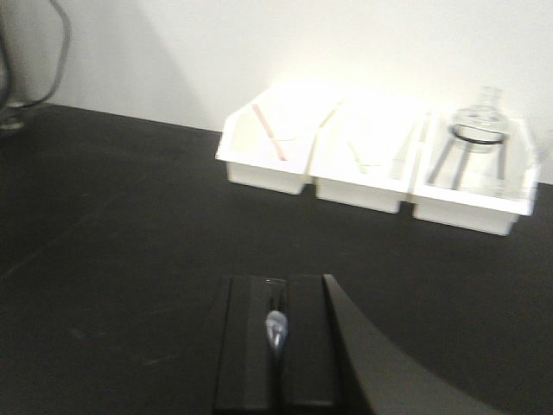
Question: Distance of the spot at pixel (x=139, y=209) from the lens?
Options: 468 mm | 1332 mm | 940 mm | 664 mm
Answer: 664 mm

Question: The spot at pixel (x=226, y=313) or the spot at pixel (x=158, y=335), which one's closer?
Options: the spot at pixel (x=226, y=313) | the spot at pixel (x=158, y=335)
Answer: the spot at pixel (x=226, y=313)

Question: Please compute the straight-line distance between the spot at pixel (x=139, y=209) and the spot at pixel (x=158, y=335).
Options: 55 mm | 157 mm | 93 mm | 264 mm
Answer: 264 mm

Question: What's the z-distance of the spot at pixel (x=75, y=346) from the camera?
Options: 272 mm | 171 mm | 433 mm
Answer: 433 mm

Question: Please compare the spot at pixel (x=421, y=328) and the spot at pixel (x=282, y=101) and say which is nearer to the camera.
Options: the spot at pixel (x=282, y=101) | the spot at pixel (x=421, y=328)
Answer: the spot at pixel (x=421, y=328)

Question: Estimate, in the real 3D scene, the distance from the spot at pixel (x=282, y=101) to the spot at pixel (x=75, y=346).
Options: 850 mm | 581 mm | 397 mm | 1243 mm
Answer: 581 mm

